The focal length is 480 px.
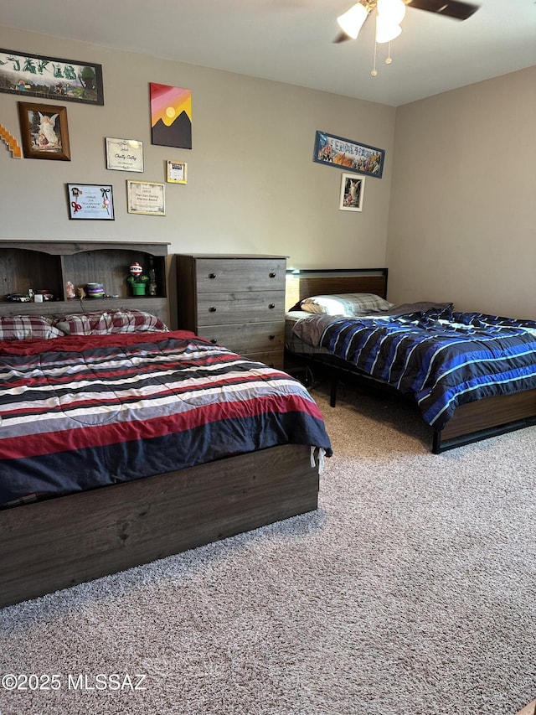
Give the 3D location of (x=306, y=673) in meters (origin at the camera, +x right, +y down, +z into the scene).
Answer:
(0.12, 0.99, 1.50)

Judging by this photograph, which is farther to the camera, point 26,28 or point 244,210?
point 244,210

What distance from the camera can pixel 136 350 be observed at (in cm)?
286

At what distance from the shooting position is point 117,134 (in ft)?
12.1

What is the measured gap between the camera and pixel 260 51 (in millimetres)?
3596

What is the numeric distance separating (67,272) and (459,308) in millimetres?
3510

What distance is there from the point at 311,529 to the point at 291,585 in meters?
0.39

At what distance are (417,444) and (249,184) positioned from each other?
267 centimetres

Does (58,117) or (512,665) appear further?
(58,117)

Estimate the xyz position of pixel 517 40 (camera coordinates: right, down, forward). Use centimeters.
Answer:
(174, -220, 335)

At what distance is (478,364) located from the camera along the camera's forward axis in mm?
3039

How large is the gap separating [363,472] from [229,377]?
1.10m

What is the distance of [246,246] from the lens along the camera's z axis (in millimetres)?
4445

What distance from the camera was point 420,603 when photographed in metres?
1.81

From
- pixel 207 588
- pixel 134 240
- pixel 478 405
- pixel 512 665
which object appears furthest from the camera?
pixel 134 240

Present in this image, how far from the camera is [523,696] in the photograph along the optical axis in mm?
1440

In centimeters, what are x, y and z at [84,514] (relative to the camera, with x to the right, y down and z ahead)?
(-68, 58, 179)

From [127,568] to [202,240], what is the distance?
9.64 feet

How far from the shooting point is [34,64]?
3.30 metres

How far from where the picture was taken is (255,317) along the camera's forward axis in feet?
13.2

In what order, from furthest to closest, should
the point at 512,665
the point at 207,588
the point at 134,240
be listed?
the point at 134,240, the point at 207,588, the point at 512,665

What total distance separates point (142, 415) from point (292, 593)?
0.90 metres

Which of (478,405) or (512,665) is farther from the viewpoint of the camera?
(478,405)
